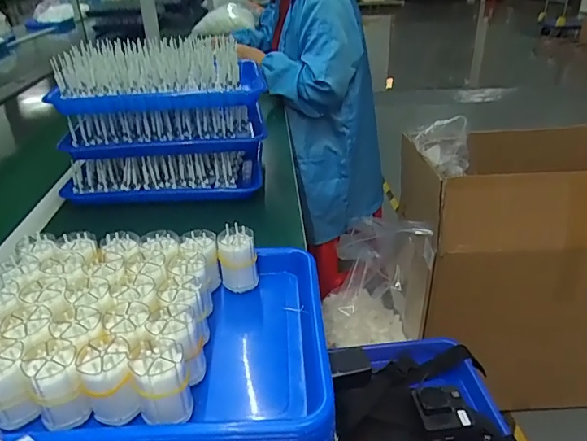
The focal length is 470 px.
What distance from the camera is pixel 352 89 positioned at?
125.0 centimetres

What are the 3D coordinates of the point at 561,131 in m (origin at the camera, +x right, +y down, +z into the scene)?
(0.673, -0.224, 1.186)

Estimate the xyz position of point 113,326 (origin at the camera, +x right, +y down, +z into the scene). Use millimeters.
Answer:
(-148, 87, 387)

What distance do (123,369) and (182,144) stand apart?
462mm

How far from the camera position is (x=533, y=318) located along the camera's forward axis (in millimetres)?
1124

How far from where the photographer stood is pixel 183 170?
2.641ft

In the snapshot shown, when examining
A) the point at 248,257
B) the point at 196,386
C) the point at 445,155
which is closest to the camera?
the point at 196,386

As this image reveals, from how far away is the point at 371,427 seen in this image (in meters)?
0.698

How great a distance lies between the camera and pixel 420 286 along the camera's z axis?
1.186m

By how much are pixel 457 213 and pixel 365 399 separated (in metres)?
0.493

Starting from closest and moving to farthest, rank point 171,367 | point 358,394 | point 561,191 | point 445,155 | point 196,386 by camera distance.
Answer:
point 171,367
point 196,386
point 358,394
point 561,191
point 445,155

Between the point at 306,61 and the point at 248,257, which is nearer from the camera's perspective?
the point at 248,257

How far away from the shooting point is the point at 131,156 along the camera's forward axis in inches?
30.13

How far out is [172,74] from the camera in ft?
2.483

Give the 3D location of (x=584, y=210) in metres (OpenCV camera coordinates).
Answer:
(0.652, -0.023, 1.056)

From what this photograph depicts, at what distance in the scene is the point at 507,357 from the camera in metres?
1.201

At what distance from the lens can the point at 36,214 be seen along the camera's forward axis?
78.8cm

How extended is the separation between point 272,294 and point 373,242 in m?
0.787

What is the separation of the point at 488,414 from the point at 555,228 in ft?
1.861

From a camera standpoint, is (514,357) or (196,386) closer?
(196,386)

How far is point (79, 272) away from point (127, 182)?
358 mm

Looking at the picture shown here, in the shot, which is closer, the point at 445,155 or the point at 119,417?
the point at 119,417

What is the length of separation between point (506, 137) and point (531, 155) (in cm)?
10.1
